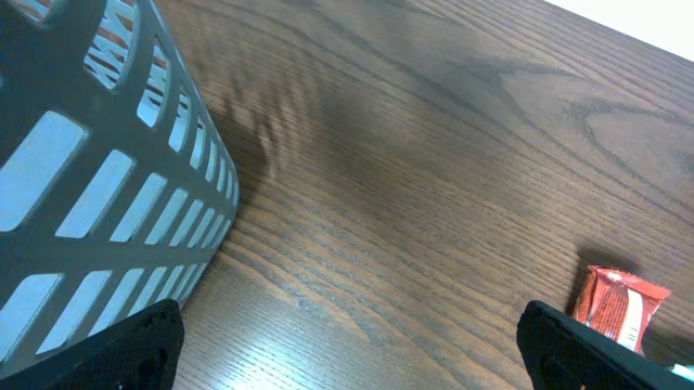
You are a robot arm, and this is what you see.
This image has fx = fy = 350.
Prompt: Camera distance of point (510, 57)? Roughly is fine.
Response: The depth is 13 inches.

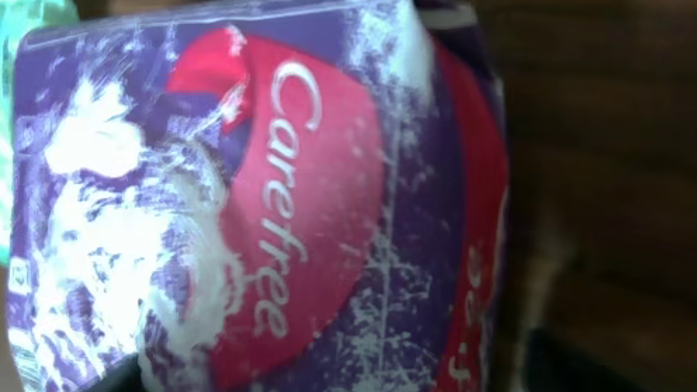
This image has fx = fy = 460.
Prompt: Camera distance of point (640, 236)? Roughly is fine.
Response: The depth is 4 inches.

